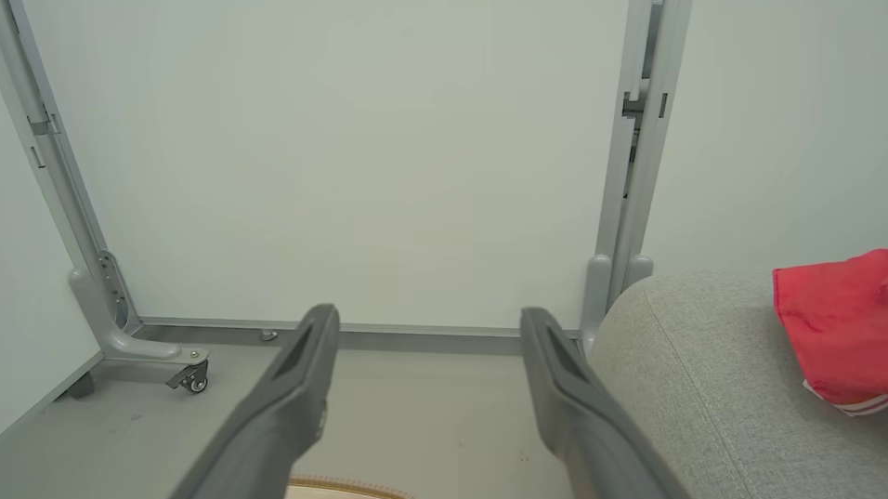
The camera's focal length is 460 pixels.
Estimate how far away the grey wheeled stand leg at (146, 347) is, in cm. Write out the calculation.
True size ≈ 26.0 cm
Edges: (79, 303), (206, 386)
Apparent size = √((206 - 79)² + (386 - 303)²) = 152 px
Distance = focal length × true size / apparent size = 460 × 26.0 / 152 = 78.7 cm
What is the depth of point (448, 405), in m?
0.777
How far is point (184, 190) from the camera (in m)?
0.799
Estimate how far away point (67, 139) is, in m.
0.776
